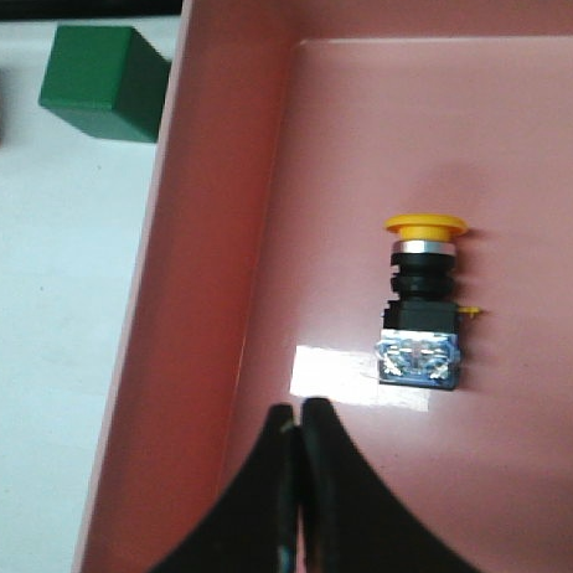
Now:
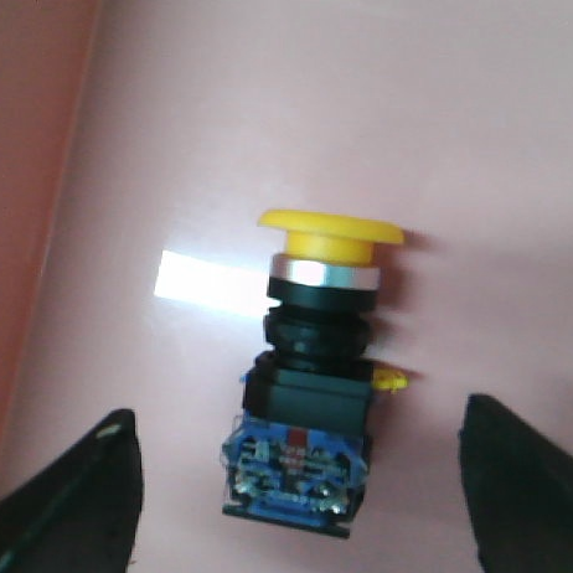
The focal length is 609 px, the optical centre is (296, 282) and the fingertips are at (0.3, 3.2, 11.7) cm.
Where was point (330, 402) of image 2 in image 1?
[434, 315]
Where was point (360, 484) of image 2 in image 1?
[456, 362]
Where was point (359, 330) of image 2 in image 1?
[446, 278]
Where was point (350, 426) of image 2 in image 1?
[447, 328]
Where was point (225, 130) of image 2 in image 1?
[355, 187]
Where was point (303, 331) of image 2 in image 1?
[414, 278]
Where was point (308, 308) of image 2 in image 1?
[416, 264]
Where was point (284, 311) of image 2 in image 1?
[403, 270]
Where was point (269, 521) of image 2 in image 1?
[406, 385]
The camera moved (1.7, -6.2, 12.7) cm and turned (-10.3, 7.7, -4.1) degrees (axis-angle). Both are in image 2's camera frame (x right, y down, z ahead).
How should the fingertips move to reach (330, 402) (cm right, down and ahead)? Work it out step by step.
Same point in image 1: (434, 315)
Lens distortion: small
Without the rotation = (434, 315) rotated by (10.3, -7.7, 4.1) degrees = (352, 212)
Shift in y = 212 - 402 = -190 px
Pixels from centre = 212 - 282 = -70 px
Depth = (focal length * move down - pixels from centre * move ahead) / shift = (609 * (-6.2) - (-70) * 12.7) / (-190) = (-3775.8 - (-889)) / (-190) = -2886.8 / (-190) = 15.2 cm
Right of the camera = (x - centre x) * depth / focal length = (330 - 296) * 15.2 / 609 = 0.8 cm
Down from the camera = (y - centre y) * depth / focal length = (402 - 282) * 15.2 / 609 = 3.0 cm
Offset = (right, down, depth) - fingertips = (0.8, 3.0, 15.2) - (0.3, 3.2, 11.7) = (0.5, -0.2, 3.5) cm
Is that point where the fingertips would close? no
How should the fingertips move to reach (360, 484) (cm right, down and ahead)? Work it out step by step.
Same point in image 1: (456, 362)
Lens distortion: small
Without the rotation = (456, 362) rotated by (10.3, -7.7, 4.1) degrees = (368, 259)
Shift in y = 259 - 484 = -225 px
Pixels from centre = 259 - 282 = -23 px
Depth = (focal length * move down - pixels from centre * move ahead) / shift = (609 * (-6.2) - (-23) * 12.7) / (-225) = (-3775.8 - (-292.1)) / (-225) = -3483.7 / (-225) = 15.5 cm
Right of the camera = (x - centre x) * depth / focal length = (360 - 296) * 15.5 / 609 = 1.6 cm
Down from the camera = (y - centre y) * depth / focal length = (484 - 282) * 15.5 / 609 = 5.1 cm
Offset = (right, down, depth) - fingertips = (1.6, 5.1, 15.5) - (0.3, 3.2, 11.7) = (1.3, 1.9, 3.8) cm
Is that point where the fingertips would close? no
